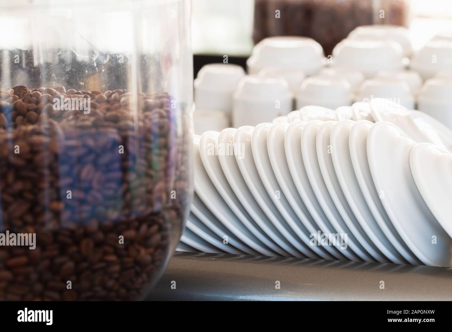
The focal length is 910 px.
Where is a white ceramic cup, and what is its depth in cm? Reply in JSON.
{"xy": [287, 54], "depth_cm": 126.8}
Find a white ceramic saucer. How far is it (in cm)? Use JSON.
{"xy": [371, 190], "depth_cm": 75.3}
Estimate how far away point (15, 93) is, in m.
0.668
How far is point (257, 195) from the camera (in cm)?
76.5
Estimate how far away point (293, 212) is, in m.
0.771
